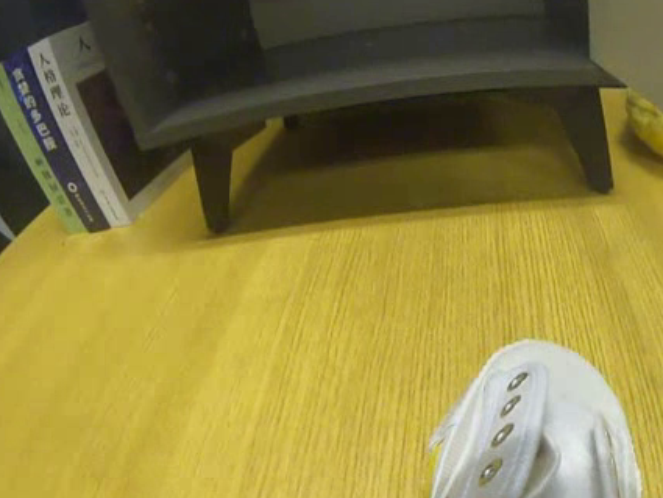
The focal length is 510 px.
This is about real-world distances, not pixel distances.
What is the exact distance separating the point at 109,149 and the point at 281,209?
20.3cm

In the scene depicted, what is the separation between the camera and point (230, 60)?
0.488 metres

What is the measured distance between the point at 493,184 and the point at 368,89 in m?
0.129

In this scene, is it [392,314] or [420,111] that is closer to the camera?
[392,314]

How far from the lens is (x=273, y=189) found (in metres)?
0.465

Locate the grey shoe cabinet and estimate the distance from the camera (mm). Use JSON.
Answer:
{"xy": [351, 81], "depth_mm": 342}

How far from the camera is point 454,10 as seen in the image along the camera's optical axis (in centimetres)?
50.5

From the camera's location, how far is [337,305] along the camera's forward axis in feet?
1.008

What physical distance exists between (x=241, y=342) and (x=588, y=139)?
11.31 inches

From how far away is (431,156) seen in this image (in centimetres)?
43.6

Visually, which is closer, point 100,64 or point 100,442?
point 100,442

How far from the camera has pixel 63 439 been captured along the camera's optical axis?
283mm

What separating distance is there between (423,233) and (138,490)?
10.09 inches

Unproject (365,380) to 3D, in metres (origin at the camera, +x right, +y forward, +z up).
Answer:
(0.016, 0.252, -0.076)

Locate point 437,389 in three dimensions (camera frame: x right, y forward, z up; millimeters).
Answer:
(51, 235, -78)

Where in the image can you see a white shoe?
(542, 472)

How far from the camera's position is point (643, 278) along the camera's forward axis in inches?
10.24

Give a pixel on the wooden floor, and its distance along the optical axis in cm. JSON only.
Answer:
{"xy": [242, 378], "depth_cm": 27.9}

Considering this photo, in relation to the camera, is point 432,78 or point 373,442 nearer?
point 373,442

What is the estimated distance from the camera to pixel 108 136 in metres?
0.467
